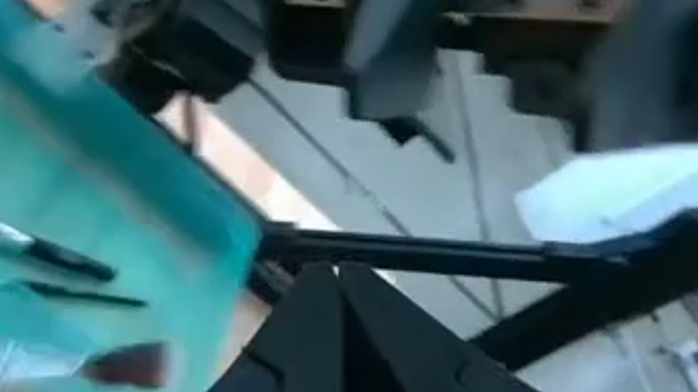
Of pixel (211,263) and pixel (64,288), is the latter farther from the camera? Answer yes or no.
no
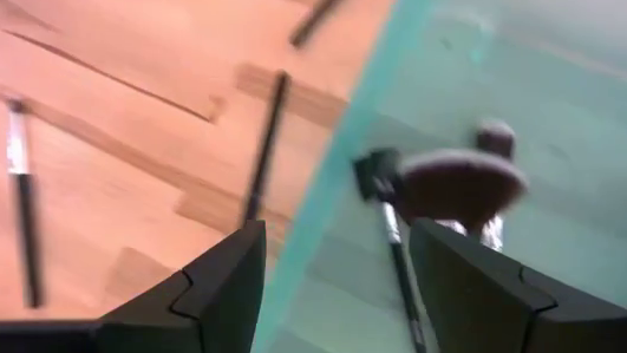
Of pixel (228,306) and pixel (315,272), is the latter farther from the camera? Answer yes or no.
yes
